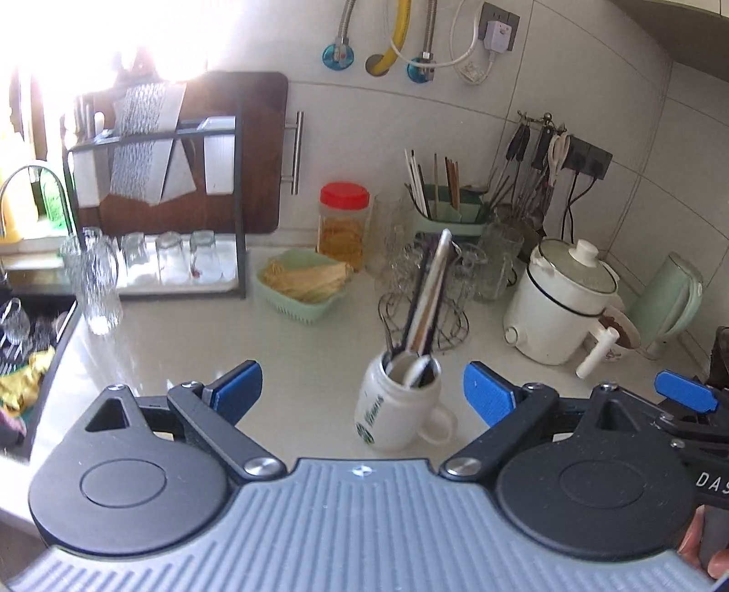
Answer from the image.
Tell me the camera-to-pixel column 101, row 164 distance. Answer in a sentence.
The depth of pixel column 101, row 164 is 37.6cm.

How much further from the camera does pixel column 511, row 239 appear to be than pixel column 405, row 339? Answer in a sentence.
The camera's distance to pixel column 511, row 239 is greater than its distance to pixel column 405, row 339 by 24.8cm.

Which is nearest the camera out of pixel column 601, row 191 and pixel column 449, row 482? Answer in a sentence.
The nearer to the camera, of pixel column 601, row 191 and pixel column 449, row 482, is pixel column 449, row 482.

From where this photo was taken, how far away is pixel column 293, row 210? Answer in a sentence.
Pixel column 293, row 210 has a depth from the camera of 68.6cm.

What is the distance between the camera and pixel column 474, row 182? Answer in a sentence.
The z-distance from the camera to pixel column 474, row 182 is 73.1cm.

